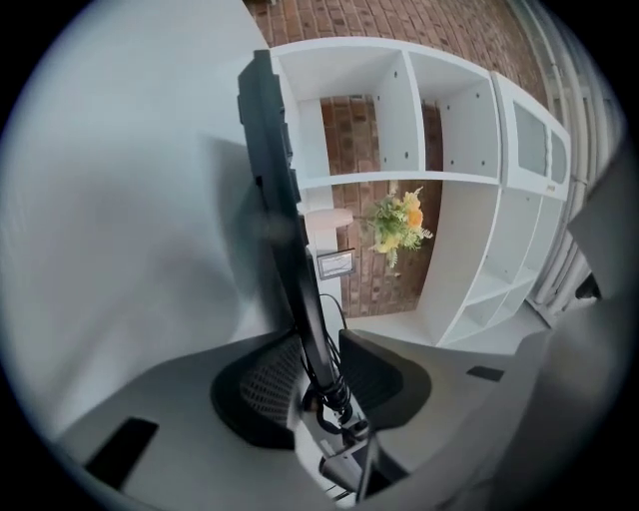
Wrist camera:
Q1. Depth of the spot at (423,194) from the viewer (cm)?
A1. 50.5 cm

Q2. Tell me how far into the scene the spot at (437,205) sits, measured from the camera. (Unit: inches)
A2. 20.3 in

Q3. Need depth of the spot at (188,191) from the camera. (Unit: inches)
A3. 2.6 in

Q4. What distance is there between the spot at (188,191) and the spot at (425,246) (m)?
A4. 0.790 m

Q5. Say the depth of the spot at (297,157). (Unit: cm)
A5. 31.3 cm

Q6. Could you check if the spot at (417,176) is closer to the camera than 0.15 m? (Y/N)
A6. N

